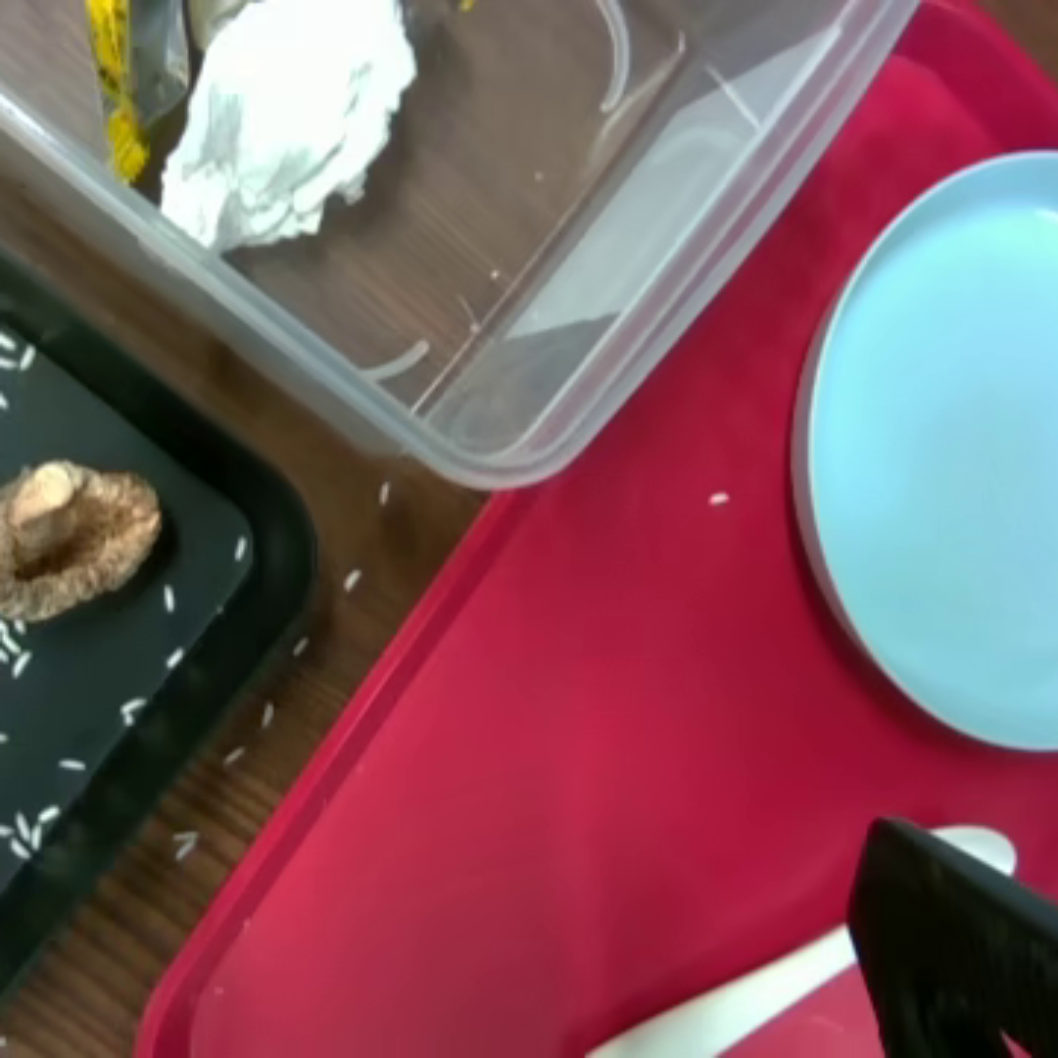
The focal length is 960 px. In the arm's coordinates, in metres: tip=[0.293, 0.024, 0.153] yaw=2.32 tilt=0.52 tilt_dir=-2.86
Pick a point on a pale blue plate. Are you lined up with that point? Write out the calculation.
Pale blue plate: at (1038, 459)
Where the gripper would land: (245, 663)
Offset right in the image: about 0.262 m
Offset up in the image: about 0.060 m
Image right, in the arm's axes = (cos(yaw), sin(yaw)) = (cos(2.32), sin(2.32)) = (-0.681, 0.732)
Image up, in the arm's axes = (-sin(yaw), cos(yaw)) = (-0.732, -0.681)
Move = offset right * image right + offset up * image up = 0.262 * (-0.681, 0.732) + 0.060 * (-0.732, -0.681) = (-0.222, 0.151) m
Target = tip + move = (0.293, 0.024) + (-0.222, 0.151) = (0.071, 0.175) m
Distance to move = sqrt((-0.222)^2 + 0.151^2) = 0.268 m
Lined up (within 0.02 m)? 0.268 >= 0.02, so no
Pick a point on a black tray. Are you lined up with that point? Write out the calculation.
Black tray: at (242, 592)
Where the gripper would land: (245, 663)
Offset right in the image: about 0.000 m
Offset up in the image: about 0.018 m
Image right, in the arm's axes = (cos(yaw), sin(yaw)) = (cos(2.32), sin(2.32)) = (-0.681, 0.732)
Image up, in the arm's axes = (-sin(yaw), cos(yaw)) = (-0.732, -0.681)
Move = offset right * image right + offset up * image up = 0.000 * (-0.681, 0.732) + 0.018 * (-0.732, -0.681) = (-0.013, -0.012) m
Target = tip + move = (0.293, 0.024) + (-0.013, -0.012) = (0.280, 0.012) m
Distance to move = sqrt((-0.013)^2 + (-0.012)^2) = 0.018 m
Lined up (within 0.02 m)? 0.018 < 0.02, so yes
